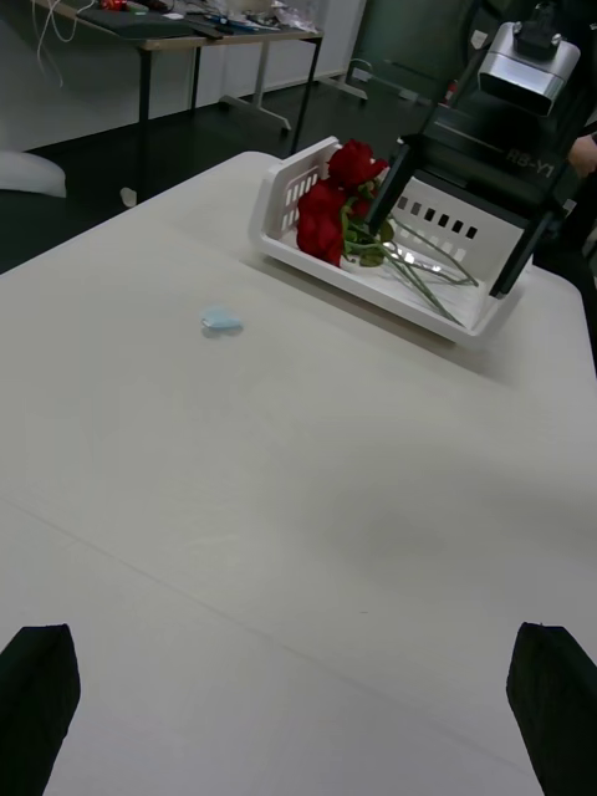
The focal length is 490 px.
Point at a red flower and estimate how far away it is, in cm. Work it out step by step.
Position in the image: (355, 164)
Endpoints: (338, 184), (371, 149)
Size in pixels = √((371 − 338)² + (184 − 149)²) = 48 px
Physical size ≈ 7.1 cm
Distance = focal length × physical size ÷ size in pixels = 490 × 7.1 ÷ 48 = 72.5 cm
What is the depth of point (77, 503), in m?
0.372
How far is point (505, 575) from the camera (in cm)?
42.2
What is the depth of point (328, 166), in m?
0.750
